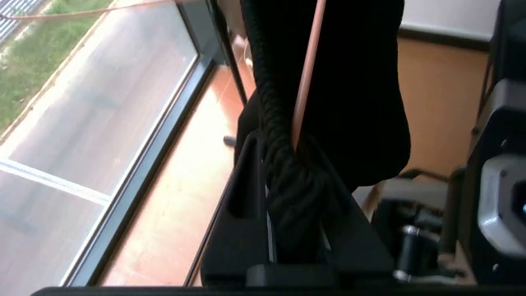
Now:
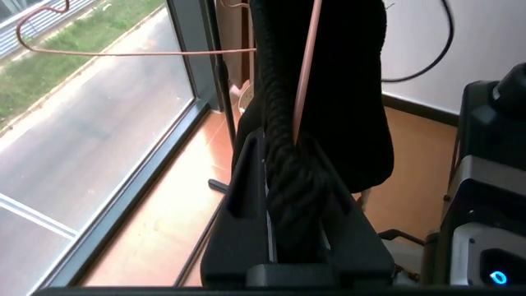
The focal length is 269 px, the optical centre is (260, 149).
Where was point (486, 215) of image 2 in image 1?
[521, 144]
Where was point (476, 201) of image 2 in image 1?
[510, 130]
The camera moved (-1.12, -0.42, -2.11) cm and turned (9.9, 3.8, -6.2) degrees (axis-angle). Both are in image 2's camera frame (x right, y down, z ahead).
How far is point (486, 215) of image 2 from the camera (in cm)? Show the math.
Match in image 1: (521, 144)
Lens distortion: small
Without the rotation = (521, 144) rotated by (-9.9, -3.8, 6.2) degrees = (490, 216)
Disparity in x = 490 − 486 = 4 px, too small to triangulate
Depth ≈ 44.7 cm
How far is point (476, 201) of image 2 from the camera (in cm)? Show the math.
Match in image 1: (510, 130)
Lens distortion: small
Without the rotation = (510, 130) rotated by (-9.9, -3.8, 6.2) degrees = (479, 201)
Disparity in x = 479 − 476 = 3 px, too small to triangulate
Depth ≈ 45.7 cm
